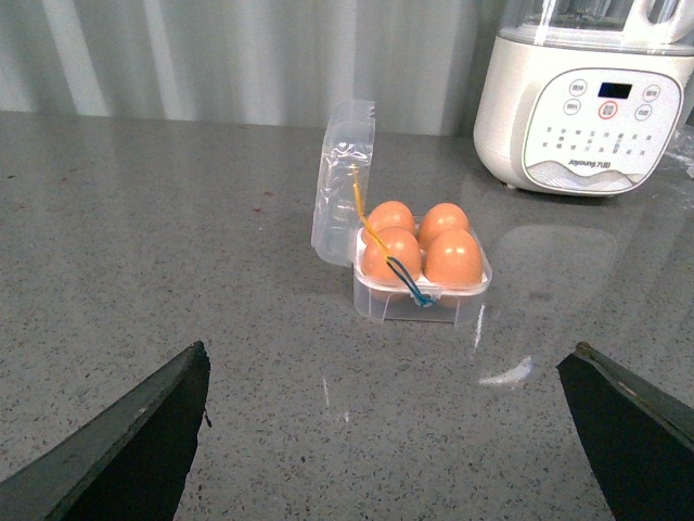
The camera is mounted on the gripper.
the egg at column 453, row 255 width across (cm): 4
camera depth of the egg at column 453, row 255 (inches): 12
